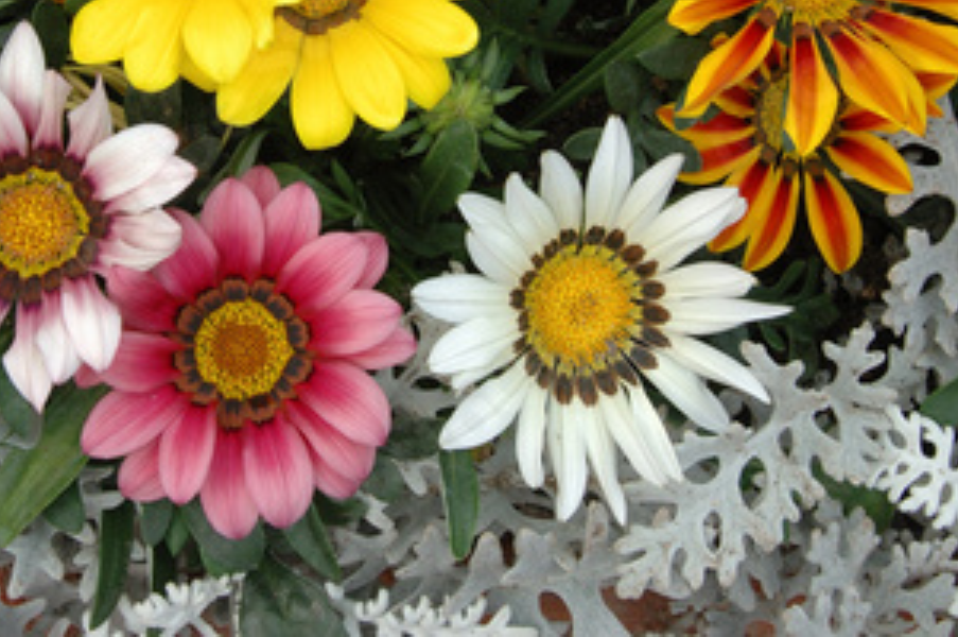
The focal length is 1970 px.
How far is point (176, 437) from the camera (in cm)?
42.8
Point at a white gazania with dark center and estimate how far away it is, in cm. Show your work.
Location: (590, 320)
Edges: (533, 485), (625, 128)
Size in pixels = sqrt((625 - 533)**2 + (485 - 128)**2) = 369 px
Real size ~ 8.2 cm
Depth = focal length * real size / size in pixels = 1970 * 8.2 / 369 = 43.8 cm
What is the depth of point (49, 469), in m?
0.445
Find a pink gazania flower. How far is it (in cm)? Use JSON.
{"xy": [20, 224], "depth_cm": 41.4}
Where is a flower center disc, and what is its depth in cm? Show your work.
Location: (580, 310)
Edges: (558, 367), (603, 250)
Size in pixels = sqrt((603 - 558)**2 + (367 - 250)**2) = 125 px
Real size ~ 2.8 cm
Depth = focal length * real size / size in pixels = 1970 * 2.8 / 125 = 44.1 cm
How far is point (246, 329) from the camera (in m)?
0.435
